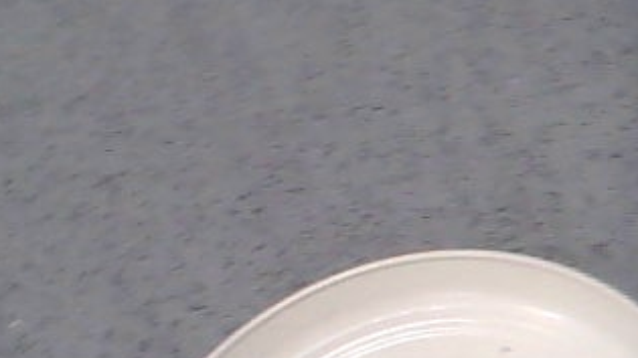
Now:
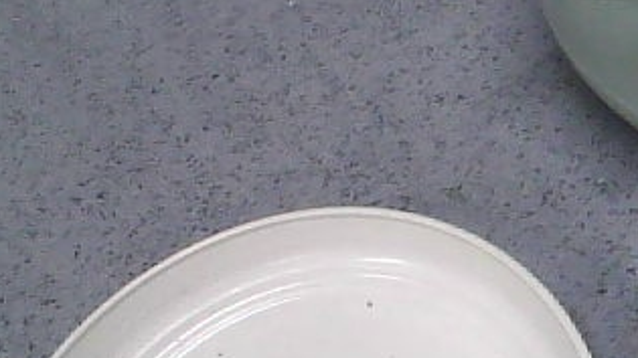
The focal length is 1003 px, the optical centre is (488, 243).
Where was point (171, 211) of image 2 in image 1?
[321, 234]
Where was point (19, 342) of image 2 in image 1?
[164, 345]
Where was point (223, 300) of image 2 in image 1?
[366, 324]
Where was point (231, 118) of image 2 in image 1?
[388, 149]
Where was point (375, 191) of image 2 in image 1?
[521, 237]
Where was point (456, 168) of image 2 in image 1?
[604, 225]
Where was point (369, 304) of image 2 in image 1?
[506, 347]
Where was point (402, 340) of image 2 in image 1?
out of view
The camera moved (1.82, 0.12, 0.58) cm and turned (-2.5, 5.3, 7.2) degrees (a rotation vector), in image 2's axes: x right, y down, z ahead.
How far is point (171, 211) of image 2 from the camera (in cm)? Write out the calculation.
Match in image 1: (321, 234)
Lens distortion: small
Corrected for the turn = (321, 234) rotated by (2.5, -5.3, -7.2) degrees = (221, 217)
Disparity in x = 221 - 171 = 50 px
Pixels from centre = 221 - 488 = -267 px
Depth = (focal length × move right - pixels from centre × move ahead) / disparity = (1003 × 1.82 - (-267) × 0.58) / 50 = (1825.46 - (-154.86)) / 50 = 1980.32 / 50 = 39.6 cm
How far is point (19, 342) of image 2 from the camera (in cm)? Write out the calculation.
Match in image 1: (164, 345)
Lens distortion: small
Corrected for the turn = (164, 345) rotated by (2.5, -5.3, -7.2) degrees = (73, 351)
Disparity in x = 73 - 19 = 54 px
Pixels from centre = 73 - 488 = -415 px
Depth = (focal length × move right - pixels from centre × move ahead) / disparity = (1003 × 1.82 - (-415) × 0.58) / 54 = (1825.46 - (-240.7)) / 54 = 2066.16 / 54 = 38.3 cm
